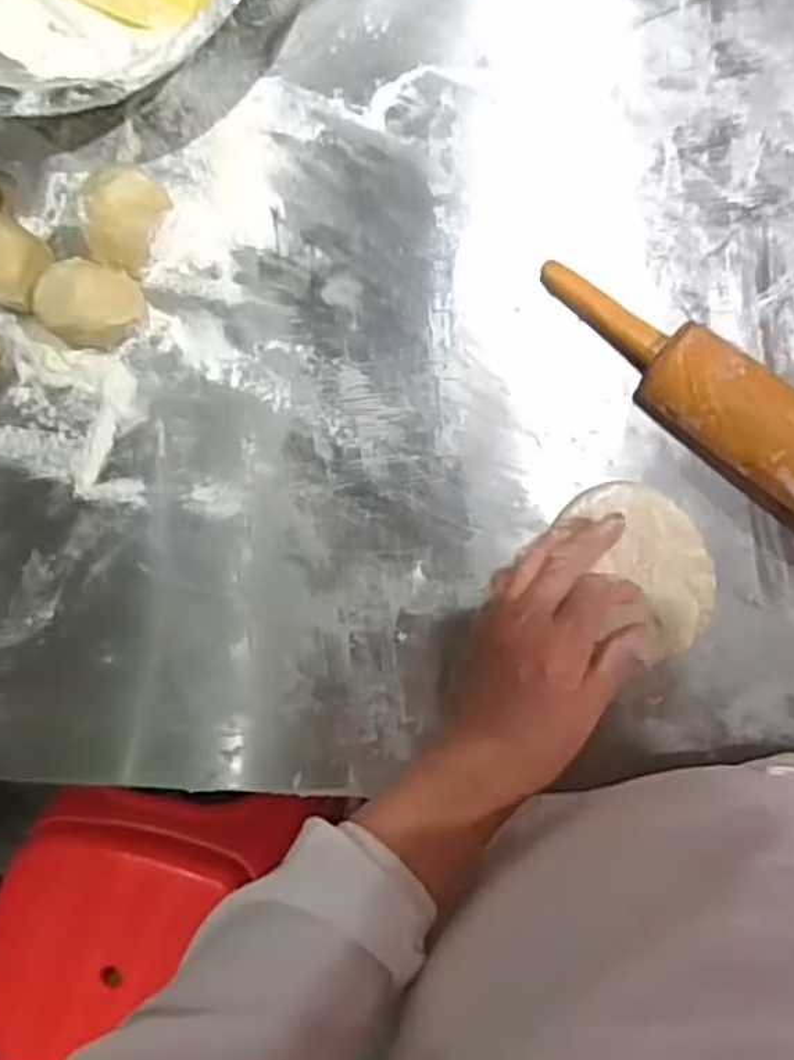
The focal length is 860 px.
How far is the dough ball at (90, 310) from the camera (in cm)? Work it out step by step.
Endpoints: (32, 303), (146, 303)
Actual size ~ 7.1 cm
Size in pixels = 146 - 32 = 114 px
Distance from the camera = focal length * actual size / size in pixels = 860 * 7.1 / 114 = 53.6 cm
